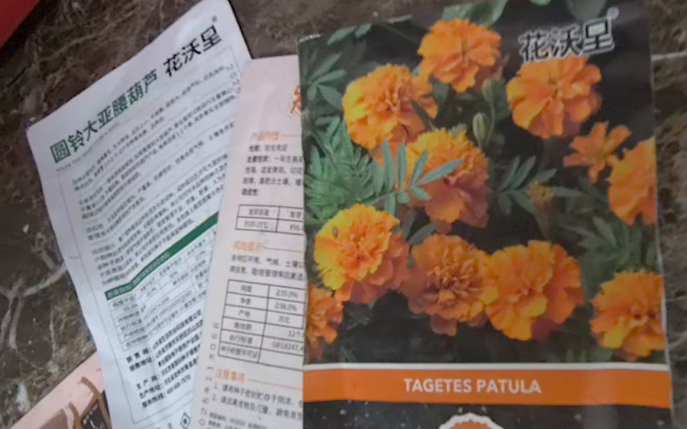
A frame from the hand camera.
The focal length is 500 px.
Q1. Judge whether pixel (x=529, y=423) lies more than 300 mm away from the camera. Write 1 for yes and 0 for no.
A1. 0

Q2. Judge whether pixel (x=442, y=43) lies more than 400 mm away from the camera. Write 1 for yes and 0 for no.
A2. 0

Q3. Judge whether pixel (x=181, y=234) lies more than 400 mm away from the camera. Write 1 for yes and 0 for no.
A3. 0

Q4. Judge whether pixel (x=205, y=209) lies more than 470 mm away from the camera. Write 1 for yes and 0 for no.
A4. 0

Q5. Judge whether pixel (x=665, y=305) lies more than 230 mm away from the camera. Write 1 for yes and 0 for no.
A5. 0

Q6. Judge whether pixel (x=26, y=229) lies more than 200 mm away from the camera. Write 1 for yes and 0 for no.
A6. 1

